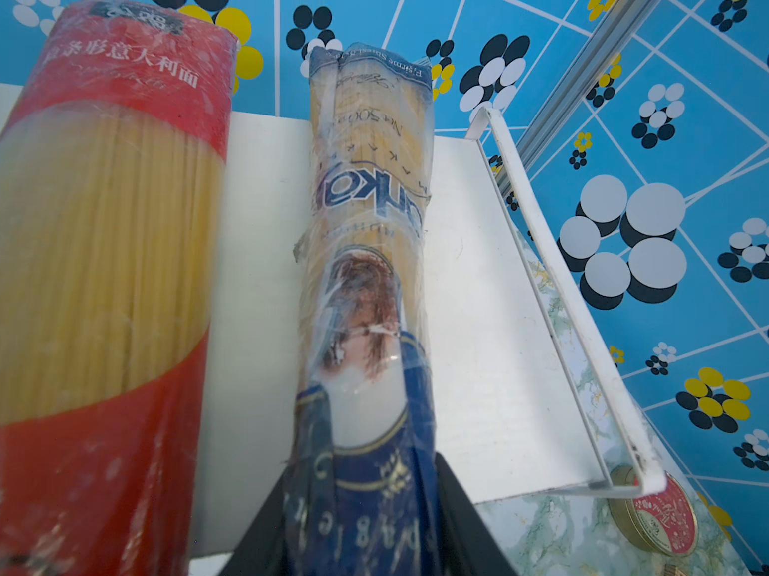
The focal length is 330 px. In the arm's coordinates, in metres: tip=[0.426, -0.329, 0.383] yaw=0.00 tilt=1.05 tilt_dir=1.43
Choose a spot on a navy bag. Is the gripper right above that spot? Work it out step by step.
Navy bag: pixel (365, 207)
Where the gripper would land: (362, 470)
Gap right in the image ≈ -0.007 m
Gap up in the image ≈ 0.064 m
Image right, in the arm's axes = (cos(yaw), sin(yaw)) = (cos(0.00), sin(0.00)) = (1.000, 0.000)
Image up, in the arm's axes = (-sin(yaw), cos(yaw)) = (0.000, 1.000)
Move = gap right × image right + gap up × image up = -0.007 × (1.000, 0.000) + 0.064 × (0.000, 1.000) = (-0.007, 0.064) m
Goal = tip + move = (0.426, -0.329) + (-0.007, 0.064) = (0.419, -0.265) m
Length of the move = √((-0.007)² + 0.064²) = 0.064 m
Lined up (within 0.02 m)? 0.064 ≥ 0.02, so no
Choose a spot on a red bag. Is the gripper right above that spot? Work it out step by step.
Red bag: pixel (88, 260)
Where the gripper would land: (362, 470)
Gap right in the image ≈ -0.085 m
Gap up in the image ≈ 0.049 m
Image right, in the arm's axes = (cos(yaw), sin(yaw)) = (cos(0.00), sin(0.00)) = (1.000, 0.000)
Image up, in the arm's axes = (-sin(yaw), cos(yaw)) = (0.000, 1.000)
Move = gap right × image right + gap up × image up = -0.085 × (1.000, 0.000) + 0.049 × (0.000, 1.000) = (-0.085, 0.049) m
Goal = tip + move = (0.426, -0.329) + (-0.085, 0.049) = (0.341, -0.280) m
Length of the move = √((-0.085)² + 0.049²) = 0.098 m
Lined up (within 0.02 m)? 0.098 ≥ 0.02, so no
